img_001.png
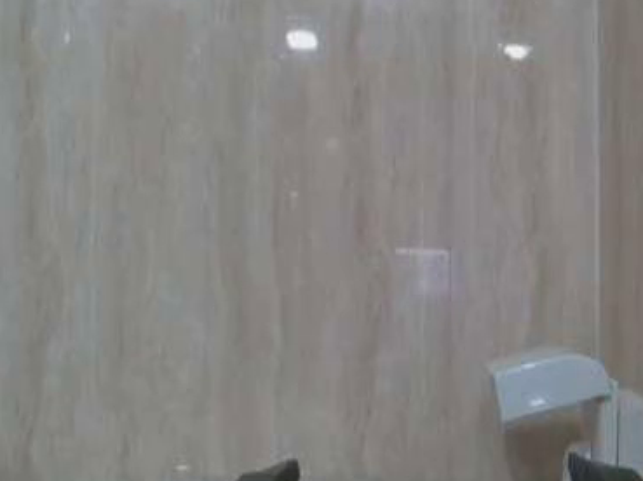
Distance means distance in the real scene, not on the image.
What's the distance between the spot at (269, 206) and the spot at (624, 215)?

41.5 cm

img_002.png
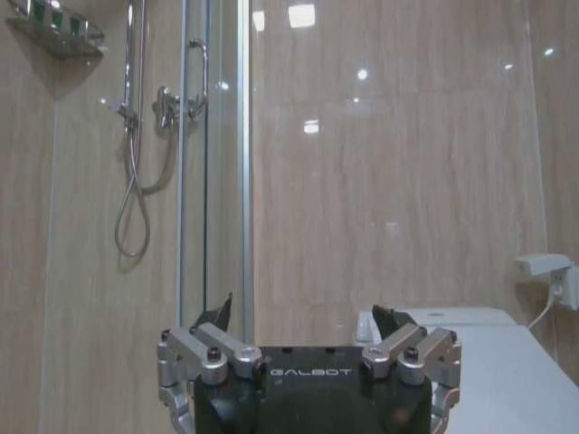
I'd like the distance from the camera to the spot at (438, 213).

105.6 cm

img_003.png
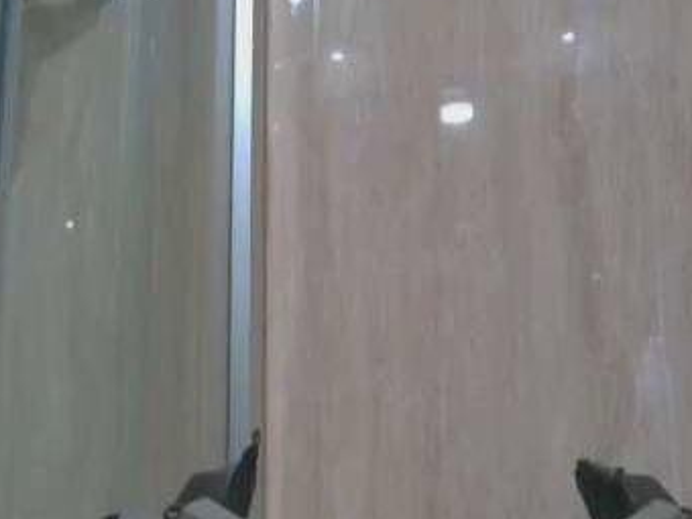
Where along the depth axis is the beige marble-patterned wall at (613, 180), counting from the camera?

71.1 cm

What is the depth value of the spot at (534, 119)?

74.1 cm

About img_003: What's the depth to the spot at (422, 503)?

69.3 cm

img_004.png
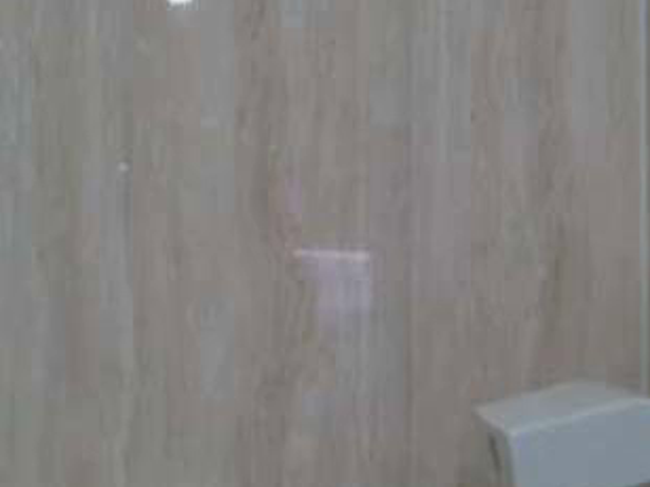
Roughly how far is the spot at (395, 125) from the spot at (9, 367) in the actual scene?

32.9 cm

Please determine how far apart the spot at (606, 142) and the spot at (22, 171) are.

45.9 cm

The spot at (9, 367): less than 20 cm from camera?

no

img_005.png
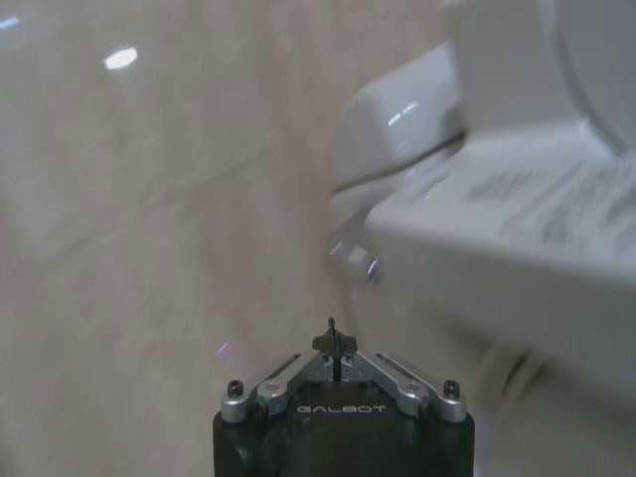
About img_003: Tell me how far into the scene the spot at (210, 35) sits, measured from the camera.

72.7 cm

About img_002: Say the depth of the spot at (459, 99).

107.9 cm

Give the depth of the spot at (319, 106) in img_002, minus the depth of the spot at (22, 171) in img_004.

58.0 cm

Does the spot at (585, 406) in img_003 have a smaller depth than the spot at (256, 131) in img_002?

yes

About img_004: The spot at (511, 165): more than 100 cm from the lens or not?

no

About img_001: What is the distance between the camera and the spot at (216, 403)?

70.4 cm

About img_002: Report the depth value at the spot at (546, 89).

100.2 cm

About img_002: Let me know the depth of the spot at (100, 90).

110.5 cm

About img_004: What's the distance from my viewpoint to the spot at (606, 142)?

55.8 cm

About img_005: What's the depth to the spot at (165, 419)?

34.6 cm

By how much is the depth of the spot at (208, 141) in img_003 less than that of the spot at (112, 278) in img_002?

34.6 cm

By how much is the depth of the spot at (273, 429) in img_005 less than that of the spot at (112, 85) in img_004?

42.6 cm

